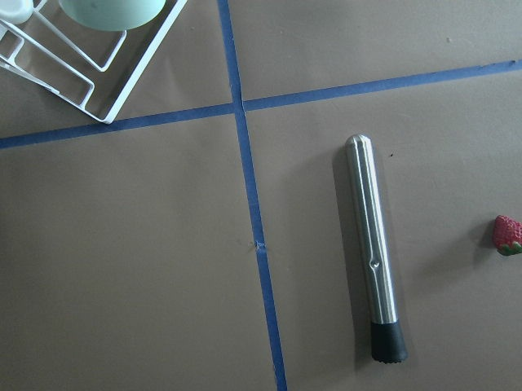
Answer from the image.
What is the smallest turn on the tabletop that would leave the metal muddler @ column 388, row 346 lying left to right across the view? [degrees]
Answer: ~83°
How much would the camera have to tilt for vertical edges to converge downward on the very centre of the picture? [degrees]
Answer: ~1°
